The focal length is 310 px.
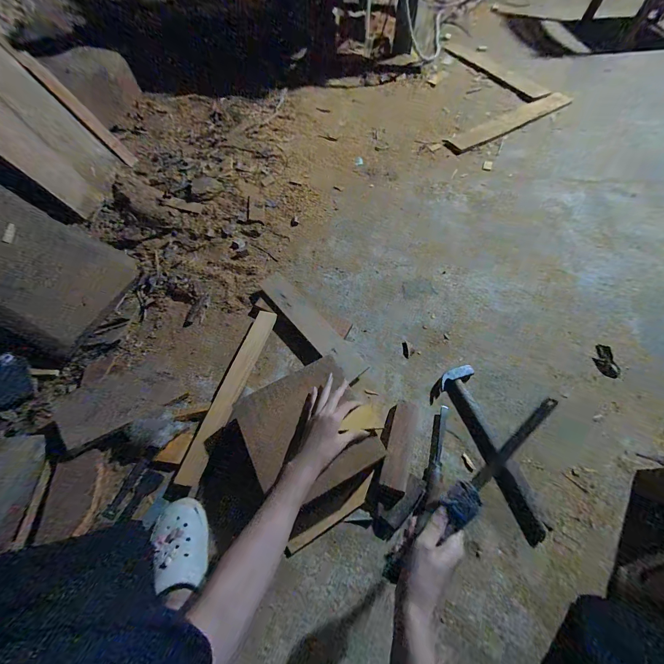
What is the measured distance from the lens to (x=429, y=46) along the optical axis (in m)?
1.589

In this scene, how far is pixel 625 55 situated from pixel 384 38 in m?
1.360

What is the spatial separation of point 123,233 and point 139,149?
1.732ft

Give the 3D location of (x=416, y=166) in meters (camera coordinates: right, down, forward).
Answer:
(0.311, -0.613, 1.136)

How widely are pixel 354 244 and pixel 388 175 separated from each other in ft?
1.177

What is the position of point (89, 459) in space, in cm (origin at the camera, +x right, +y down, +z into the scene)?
(-48.1, 25.3, 61.1)

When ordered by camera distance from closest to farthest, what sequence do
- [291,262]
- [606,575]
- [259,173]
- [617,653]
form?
[617,653]
[606,575]
[291,262]
[259,173]

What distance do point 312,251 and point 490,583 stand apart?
87.8 centimetres

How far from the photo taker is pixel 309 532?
57.4cm

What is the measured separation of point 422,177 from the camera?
1.106 m

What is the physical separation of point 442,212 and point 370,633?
1073 mm

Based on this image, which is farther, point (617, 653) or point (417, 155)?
point (417, 155)

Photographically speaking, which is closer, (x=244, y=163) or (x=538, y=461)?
(x=538, y=461)

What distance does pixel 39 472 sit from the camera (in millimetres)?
607

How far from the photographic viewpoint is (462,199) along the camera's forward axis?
1.042 meters

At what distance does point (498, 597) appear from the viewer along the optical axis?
0.531 meters

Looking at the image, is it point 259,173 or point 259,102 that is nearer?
point 259,173

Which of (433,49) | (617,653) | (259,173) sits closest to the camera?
(617,653)

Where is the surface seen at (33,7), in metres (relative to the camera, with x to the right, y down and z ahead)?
(-1.113, -1.211, 1.149)

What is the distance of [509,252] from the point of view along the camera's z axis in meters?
0.912

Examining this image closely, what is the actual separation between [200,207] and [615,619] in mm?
1340

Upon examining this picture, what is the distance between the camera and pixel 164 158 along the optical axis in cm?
121.1

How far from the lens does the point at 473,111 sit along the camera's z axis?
4.407 ft
